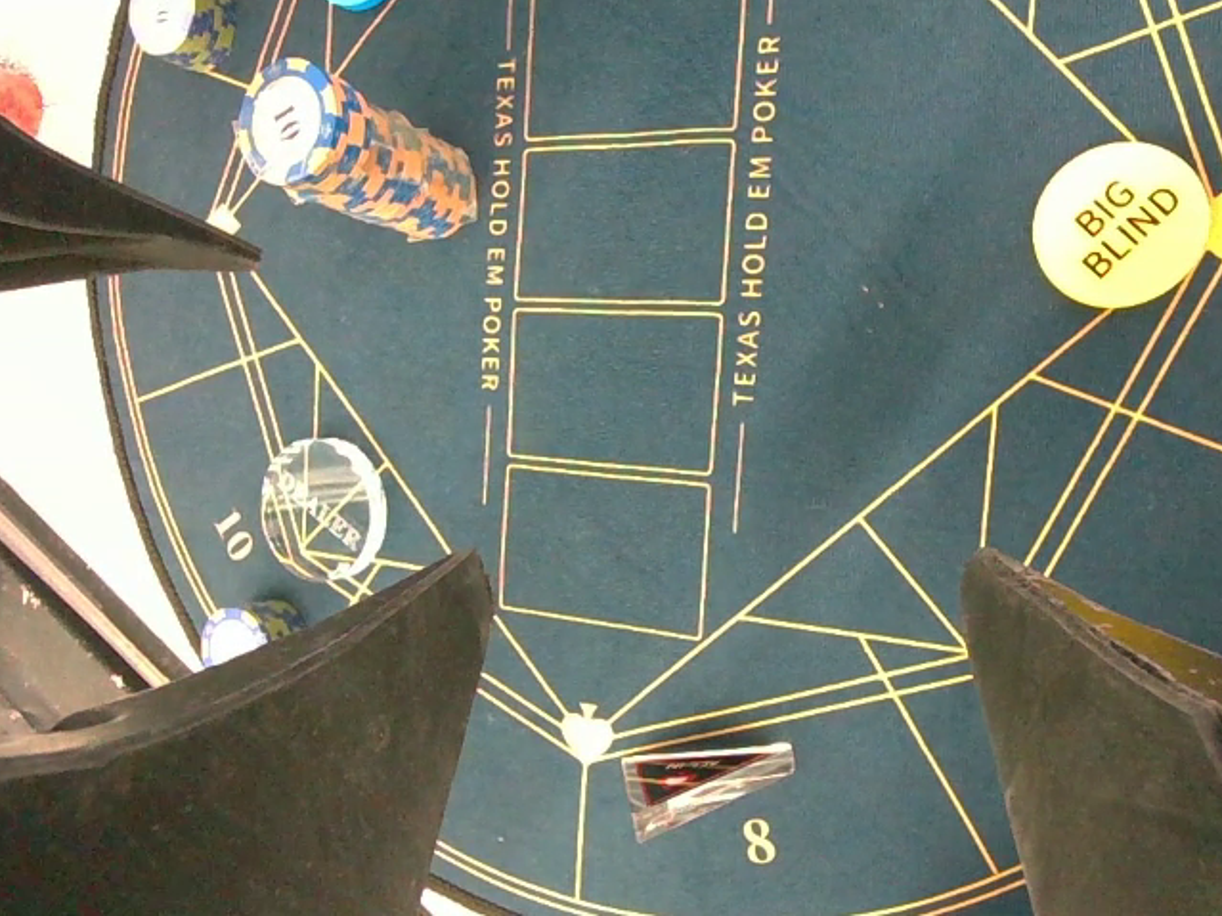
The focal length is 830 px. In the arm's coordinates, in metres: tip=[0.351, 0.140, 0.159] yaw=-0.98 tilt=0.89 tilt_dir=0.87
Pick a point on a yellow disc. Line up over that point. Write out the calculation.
Yellow disc: at (1121, 209)
Spot straight below the gripper: (868, 506)
Error right in the picture ≈ 0.080 m
Error up in the picture ≈ 0.094 m
Picture right, in the arm's axes = (cos(yaw), sin(yaw)) = (cos(-0.98), sin(-0.98)) = (0.557, -0.830)
Picture up, in the arm's axes = (-sin(yaw), cos(yaw)) = (0.830, 0.557)
Move = error right × picture right + error up × picture up = 0.080 × (0.557, -0.830) + 0.094 × (0.830, 0.557) = (0.123, -0.014) m
New position = tip + move = (0.351, 0.140) + (0.123, -0.014) = (0.474, 0.126) m
Distance to move = √(0.123² + (-0.014)²) = 0.124 m
Lined up already (within 0.02 m)? 0.124 ≥ 0.02, so no
